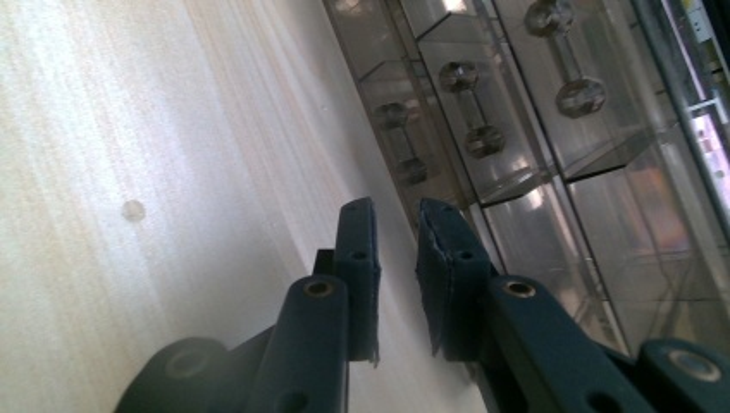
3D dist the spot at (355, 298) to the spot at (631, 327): 104 millimetres
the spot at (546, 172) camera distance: 127 millimetres
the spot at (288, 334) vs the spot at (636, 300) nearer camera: the spot at (288, 334)
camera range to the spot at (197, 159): 123 millimetres
